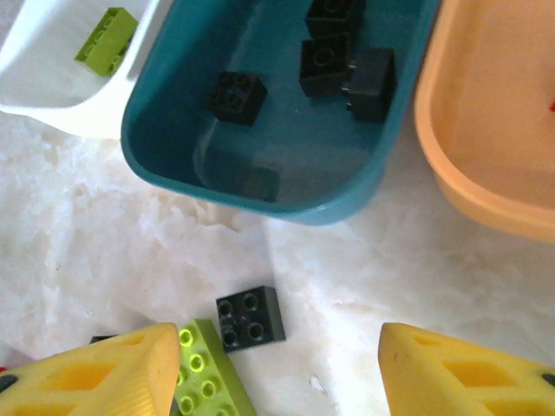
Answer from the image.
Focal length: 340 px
How far is the lime brick beyond where the jaws currently end, along the gripper axis? Reply in plain English. Looks like 0.279 metres.
Is the target, the lime brick, left or right of where the fingers are? Reply in plain English. Left, no doubt.
If I want the fingers aimed exactly at the teal tub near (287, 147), how do I shift them without going forward? Reply in plain English. Move 0.007 metres right and 0.009 metres up.
Along the line the hand is pointing, how far ahead of the fingertips does the teal tub lie? Reply in plain English. About 0.163 metres along the axis.
